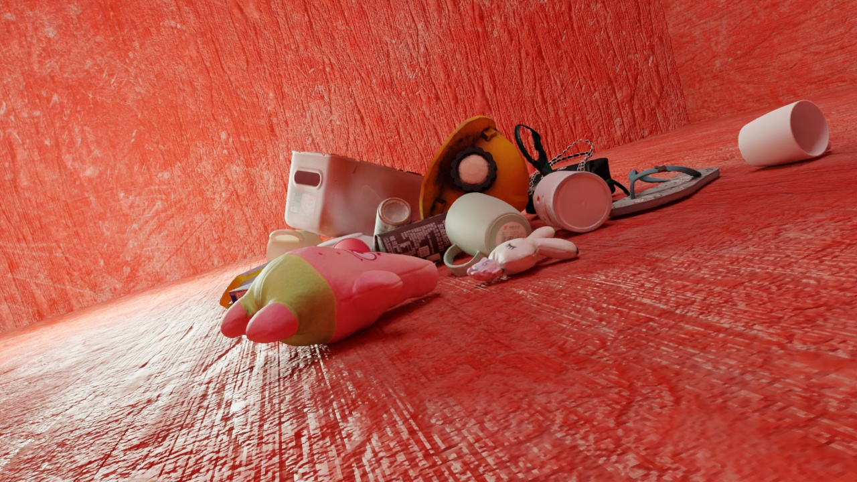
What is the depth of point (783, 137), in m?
0.851
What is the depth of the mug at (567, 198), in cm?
84.3
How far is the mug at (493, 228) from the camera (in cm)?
77.0
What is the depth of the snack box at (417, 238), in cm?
90.0
